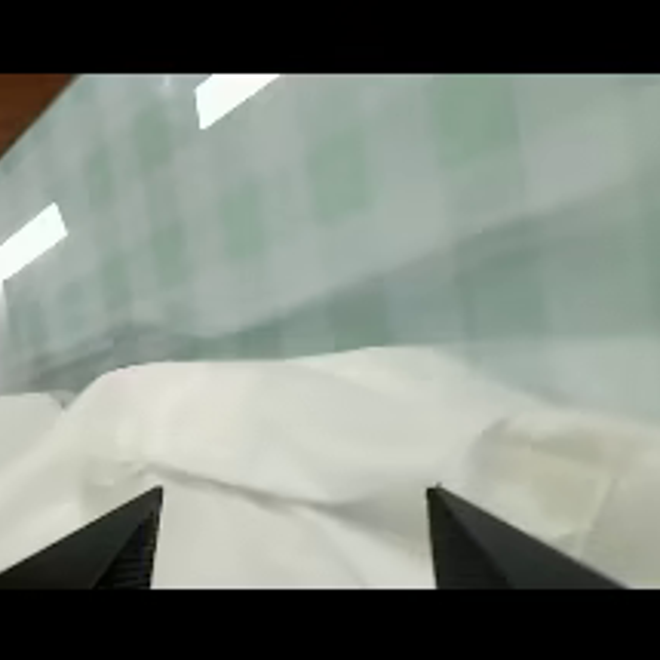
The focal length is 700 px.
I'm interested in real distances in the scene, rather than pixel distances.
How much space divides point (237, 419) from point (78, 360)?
21.5cm

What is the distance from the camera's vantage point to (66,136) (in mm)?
554

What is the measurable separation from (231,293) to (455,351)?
15.7 centimetres

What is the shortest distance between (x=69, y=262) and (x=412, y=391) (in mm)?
356

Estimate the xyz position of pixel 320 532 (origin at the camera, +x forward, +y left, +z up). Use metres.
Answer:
(0.365, 0.005, -0.107)

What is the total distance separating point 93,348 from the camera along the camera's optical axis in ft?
1.776

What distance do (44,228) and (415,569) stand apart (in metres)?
0.436

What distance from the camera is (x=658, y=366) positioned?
0.247m

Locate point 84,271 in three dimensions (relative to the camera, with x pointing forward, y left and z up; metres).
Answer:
(0.545, 0.192, 0.046)

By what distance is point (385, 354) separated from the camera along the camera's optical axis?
1.093 feet

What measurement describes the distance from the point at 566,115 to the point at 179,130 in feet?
0.825

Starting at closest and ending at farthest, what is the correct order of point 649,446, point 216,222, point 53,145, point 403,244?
point 649,446 → point 403,244 → point 216,222 → point 53,145

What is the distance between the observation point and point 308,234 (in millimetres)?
365

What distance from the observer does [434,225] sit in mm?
311

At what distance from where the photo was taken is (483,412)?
0.296 metres

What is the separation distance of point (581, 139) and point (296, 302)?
0.536 feet

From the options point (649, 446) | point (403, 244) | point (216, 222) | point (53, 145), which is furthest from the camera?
point (53, 145)

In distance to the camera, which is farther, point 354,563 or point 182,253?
point 182,253

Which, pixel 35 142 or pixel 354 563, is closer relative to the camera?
pixel 354 563

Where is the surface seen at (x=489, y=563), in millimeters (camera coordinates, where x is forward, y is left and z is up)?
(151, -34, -50)

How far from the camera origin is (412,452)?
32.3 centimetres

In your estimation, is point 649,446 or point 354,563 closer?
point 649,446

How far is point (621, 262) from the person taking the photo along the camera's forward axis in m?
0.255
